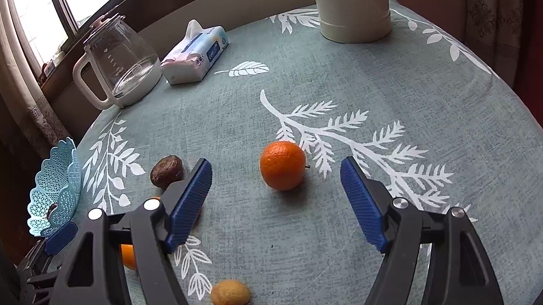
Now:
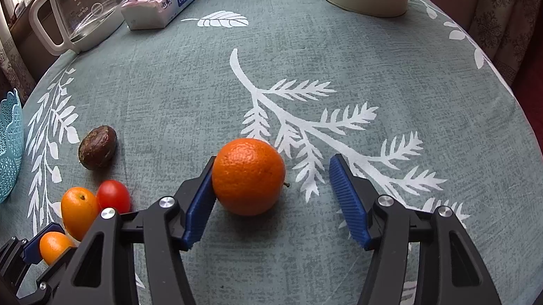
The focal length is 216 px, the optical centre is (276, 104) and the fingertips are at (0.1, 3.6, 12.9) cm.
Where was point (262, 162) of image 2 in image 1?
[289, 150]
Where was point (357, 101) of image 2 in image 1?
[353, 110]
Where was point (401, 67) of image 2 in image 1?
[385, 78]
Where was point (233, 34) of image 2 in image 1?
[259, 79]
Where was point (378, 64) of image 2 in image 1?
[366, 80]
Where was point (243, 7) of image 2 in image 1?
[262, 56]
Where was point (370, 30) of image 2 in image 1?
[359, 56]
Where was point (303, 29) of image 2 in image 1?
[309, 67]
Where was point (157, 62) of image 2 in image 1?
[204, 107]
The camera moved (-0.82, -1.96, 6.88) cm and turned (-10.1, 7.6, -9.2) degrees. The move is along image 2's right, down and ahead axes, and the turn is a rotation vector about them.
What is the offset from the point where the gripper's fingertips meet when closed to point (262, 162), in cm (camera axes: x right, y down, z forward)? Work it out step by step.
Match in image 1: (289, 150)
Lens distortion: small
With the camera's turn undone = (289, 150) rotated by (10.1, -7.6, 9.2) degrees = (256, 111)
Parallax in y = 111 − 162 = -51 px
Pixels from centre = 111 − 104 = 7 px
Depth = (focal length × move down − pixels from centre × move ahead) ÷ parallax = (216 × (-1.96) − 7 × 6.88) ÷ (-51) = (-423.36 − 48.16) ÷ (-51) = -471.52 ÷ (-51) = 9.2 cm
Right of the camera = (x − centre x) × depth ÷ focal length = (262 − 276) × 9.2 ÷ 216 = -0.6 cm
Down from the camera = (y − centre y) × depth ÷ focal length = (162 − 104) × 9.2 ÷ 216 = 2.5 cm
Offset = (right, down, depth) − fingertips = (-0.6, 2.5, 9.2) − (0.1, 3.6, 12.9) = (-0.7, -1.1, -3.7) cm
Would closing now pinch that exact spot? no
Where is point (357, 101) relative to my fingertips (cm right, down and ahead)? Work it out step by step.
Match in image 1: (353, 110)
Lens distortion: small
With the camera's turn undone = (353, 110) rotated by (10.1, -7.6, 9.2) degrees = (324, 82)
Parallax in x = 324 − 357 = -33 px
Pixels from centre = 324 − 276 = 48 px
Depth = (focal length × move right − pixels from centre × move ahead) ÷ parallax = (216 × (-0.82) − 48 × 6.88) ÷ (-33) = (-177.12 − 330.24) ÷ (-33) = -507.36 ÷ (-33) = 15.4 cm
Right of the camera ≈ 6.1 cm
Down from the camera ≈ -0.2 cm
Offset = (right, down, depth) − fingertips = (6.1, -0.2, 15.4) − (0.1, 3.6, 12.9) = (6.0, -3.8, 2.5) cm
Would closing now pinch that exact spot? no
